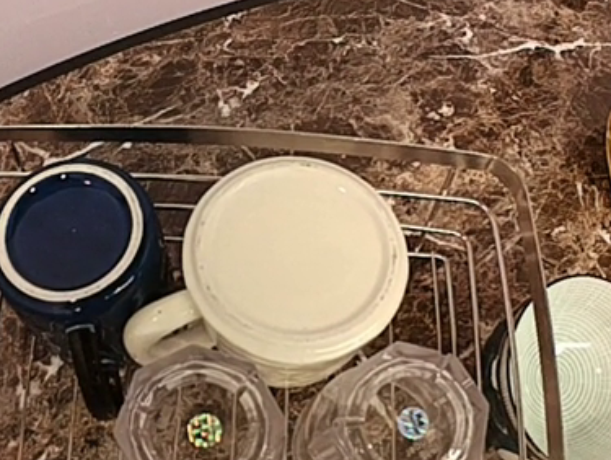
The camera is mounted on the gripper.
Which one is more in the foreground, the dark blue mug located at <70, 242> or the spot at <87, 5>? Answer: dark blue mug located at <70, 242>
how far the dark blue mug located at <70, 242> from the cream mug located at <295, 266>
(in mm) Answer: 101
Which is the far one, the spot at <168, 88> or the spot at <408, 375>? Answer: spot at <168, 88>
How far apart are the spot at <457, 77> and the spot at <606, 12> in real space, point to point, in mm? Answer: 272
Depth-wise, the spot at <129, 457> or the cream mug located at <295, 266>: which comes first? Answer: spot at <129, 457>
